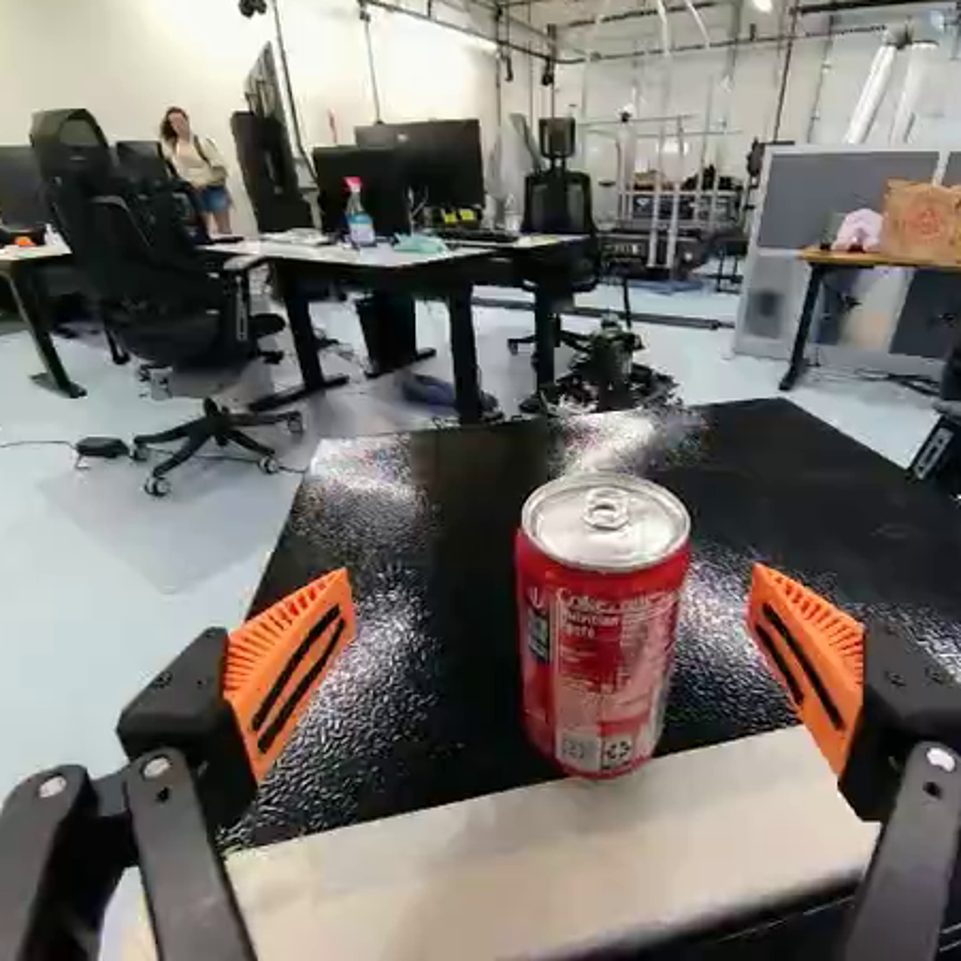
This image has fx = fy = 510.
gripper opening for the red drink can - 2.0in
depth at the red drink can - 6.0in
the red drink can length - 4.4in
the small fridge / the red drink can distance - 8.9in
